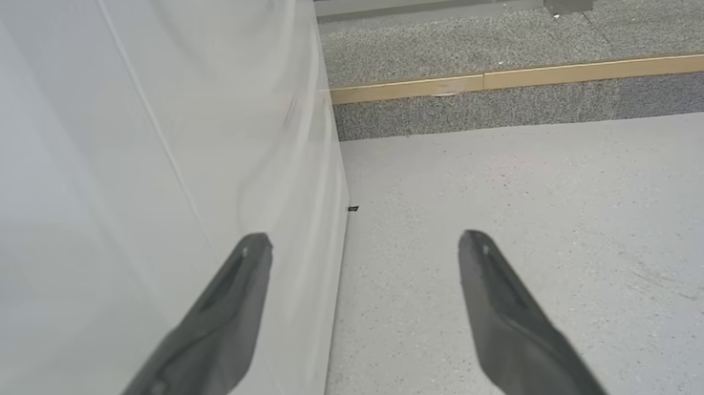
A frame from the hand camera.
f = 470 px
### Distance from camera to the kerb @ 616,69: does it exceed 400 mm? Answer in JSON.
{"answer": true}

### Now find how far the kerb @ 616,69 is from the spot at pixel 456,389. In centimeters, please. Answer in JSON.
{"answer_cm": 61}

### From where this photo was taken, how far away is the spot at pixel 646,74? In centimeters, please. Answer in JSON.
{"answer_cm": 78}

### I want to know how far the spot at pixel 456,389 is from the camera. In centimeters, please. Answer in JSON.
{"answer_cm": 51}

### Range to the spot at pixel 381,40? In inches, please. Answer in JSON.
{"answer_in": 37}

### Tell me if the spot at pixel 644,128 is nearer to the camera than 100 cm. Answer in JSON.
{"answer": true}

